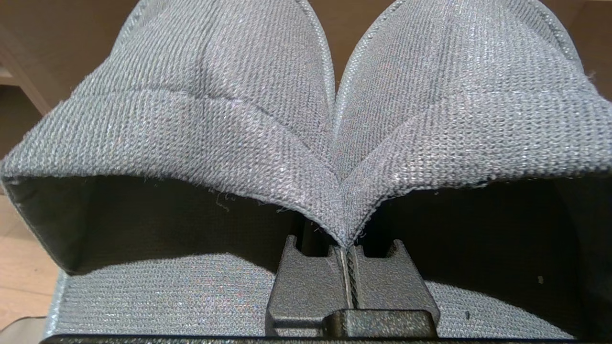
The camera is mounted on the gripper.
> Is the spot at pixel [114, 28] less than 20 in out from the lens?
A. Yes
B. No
B.
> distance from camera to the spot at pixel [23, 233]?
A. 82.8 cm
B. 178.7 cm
A.
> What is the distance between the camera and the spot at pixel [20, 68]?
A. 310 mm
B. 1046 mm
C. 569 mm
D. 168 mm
C.
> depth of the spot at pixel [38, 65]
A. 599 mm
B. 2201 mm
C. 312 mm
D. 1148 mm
A.
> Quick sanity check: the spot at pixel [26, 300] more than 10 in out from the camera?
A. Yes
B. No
A.
